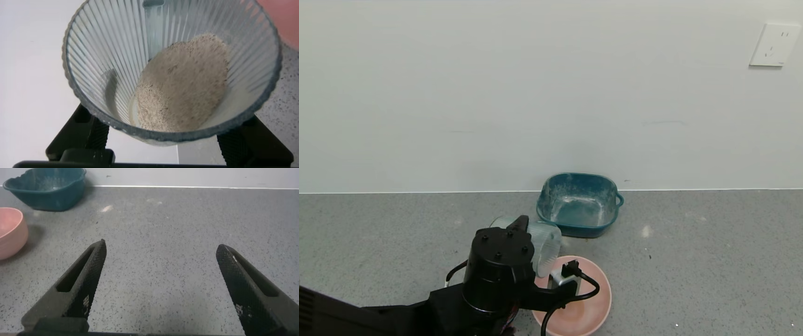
If you stretched a string from the surface at (238, 148) straight to the surface at (23, 75), how long would it be in centimeters?
49.0 cm
The surface at (238, 148) further away than the surface at (13, 89)?
no
For this image, determine the depth of the surface at (31, 140). Use centimeters.
45.1 cm
Which object has the greater depth, the surface at (283, 42) or the surface at (9, 134)?
the surface at (9, 134)
